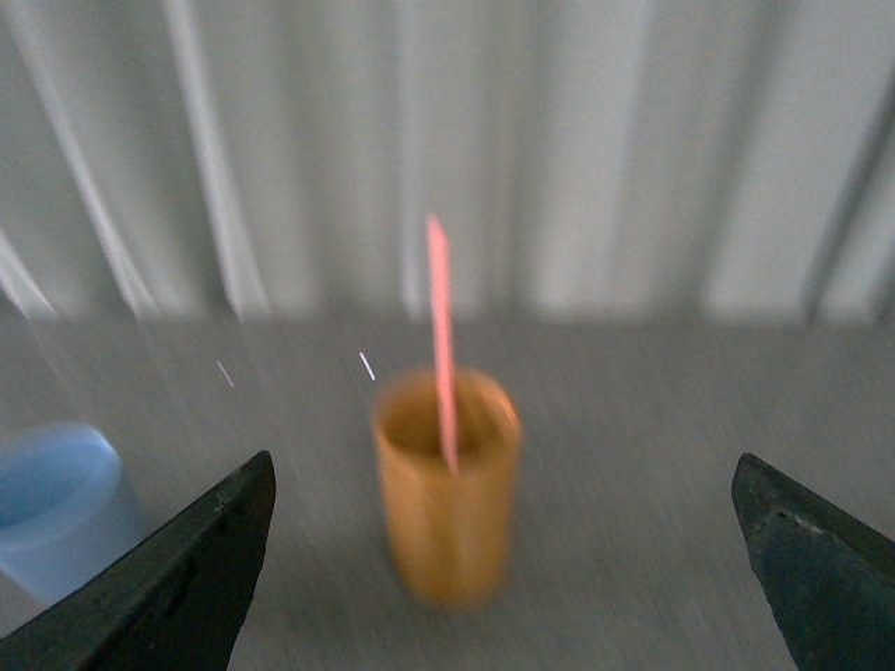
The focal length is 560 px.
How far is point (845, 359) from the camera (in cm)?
56.6
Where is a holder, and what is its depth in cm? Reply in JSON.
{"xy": [445, 482], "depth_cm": 28.7}
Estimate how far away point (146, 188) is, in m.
0.556
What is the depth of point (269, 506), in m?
0.099
